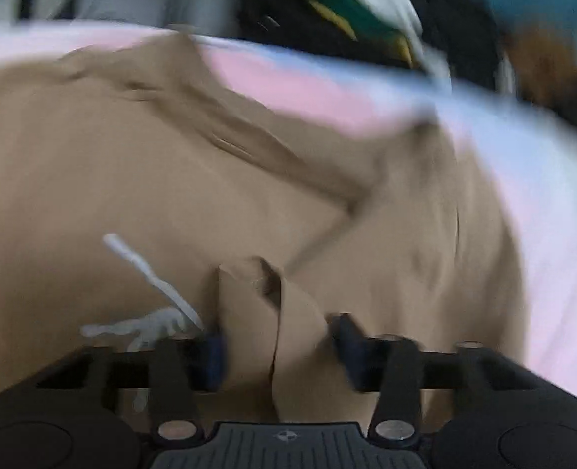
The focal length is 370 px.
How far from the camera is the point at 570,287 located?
24.9cm

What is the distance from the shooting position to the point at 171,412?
66 mm

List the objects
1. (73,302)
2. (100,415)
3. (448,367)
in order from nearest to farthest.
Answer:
(100,415) < (448,367) < (73,302)

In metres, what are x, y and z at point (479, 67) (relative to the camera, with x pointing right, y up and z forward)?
(0.535, 0.468, 0.870)

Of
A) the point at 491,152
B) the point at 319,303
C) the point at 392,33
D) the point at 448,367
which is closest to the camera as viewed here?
the point at 448,367

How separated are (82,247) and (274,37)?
32.30 inches

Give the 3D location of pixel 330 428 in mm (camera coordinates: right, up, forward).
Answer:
(8, -35, 61)

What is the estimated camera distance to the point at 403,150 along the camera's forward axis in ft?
0.73

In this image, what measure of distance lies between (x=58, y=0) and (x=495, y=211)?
1.01 meters

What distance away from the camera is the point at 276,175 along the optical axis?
7.14 inches

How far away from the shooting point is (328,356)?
13.6 centimetres

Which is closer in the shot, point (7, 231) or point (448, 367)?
point (448, 367)

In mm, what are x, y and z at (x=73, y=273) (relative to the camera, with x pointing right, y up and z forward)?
(-85, -15, 128)

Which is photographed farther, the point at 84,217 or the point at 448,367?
the point at 84,217

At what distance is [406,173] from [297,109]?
0.08 meters

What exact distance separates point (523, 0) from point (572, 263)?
159.3 centimetres

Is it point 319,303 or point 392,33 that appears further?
point 392,33

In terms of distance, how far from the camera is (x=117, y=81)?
0.17m

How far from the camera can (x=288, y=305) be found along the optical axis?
0.14m

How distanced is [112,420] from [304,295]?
9.5cm

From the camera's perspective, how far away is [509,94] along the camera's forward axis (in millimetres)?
1000

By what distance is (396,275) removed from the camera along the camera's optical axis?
16.9cm

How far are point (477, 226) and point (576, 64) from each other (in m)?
1.63
